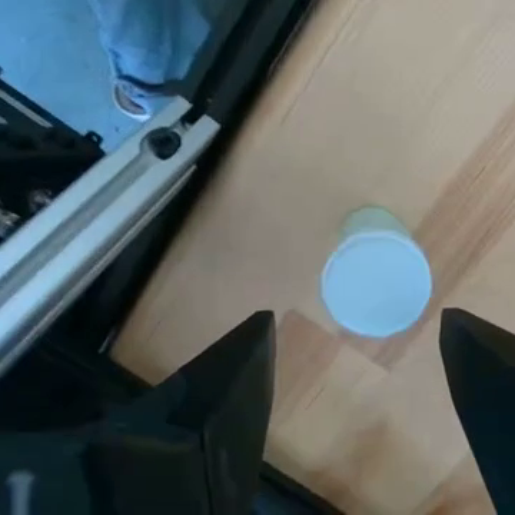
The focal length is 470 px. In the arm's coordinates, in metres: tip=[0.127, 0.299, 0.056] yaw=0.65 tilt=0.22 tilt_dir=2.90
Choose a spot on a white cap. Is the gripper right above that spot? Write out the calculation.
White cap: at (375, 281)
Where the gripper would land: (358, 328)
Gap right in the image ≈ 0.003 m
Gap up in the image ≈ 0.011 m
Image right, in the arm's axes = (cos(yaw), sin(yaw)) = (cos(0.65), sin(0.65)) = (0.796, 0.605)
Image up, in the arm's axes = (-sin(yaw), cos(yaw)) = (-0.605, 0.796)
Move = gap right · image right + gap up · image up = 0.003 · (0.796, 0.605) + 0.011 · (-0.605, 0.796) = (-0.004, 0.011) m
Goal = tip + move = (0.127, 0.299) + (-0.004, 0.011) = (0.123, 0.310) m
Distance to move = √((-0.004)² + 0.011²) = 0.012 m
Lined up (within 0.02 m)? 0.012 < 0.02, so yes
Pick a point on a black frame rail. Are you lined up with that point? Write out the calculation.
Black frame rail: at (139, 255)
Where the gripper would land: (358, 328)
Gap right in the image ≈ -0.089 m
Gap up in the image ≈ 0.004 m
Image right, in the arm's axes = (cos(yaw), sin(yaw)) = (cos(0.65), sin(0.65)) = (0.796, 0.605)
Image up, in the arm's axes = (-sin(yaw), cos(yaw)) = (-0.605, 0.796)
Move = gap right · image right + gap up · image up = -0.089 · (0.796, 0.605) + 0.004 · (-0.605, 0.796) = (-0.073, -0.051) m
Goal = tip + move = (0.127, 0.299) + (-0.073, -0.051) = (0.054, 0.248) m
Distance to move = √((-0.073)² + (-0.051)²) = 0.089 m
Lined up (within 0.02 m)? 0.089 ≥ 0.02, so no
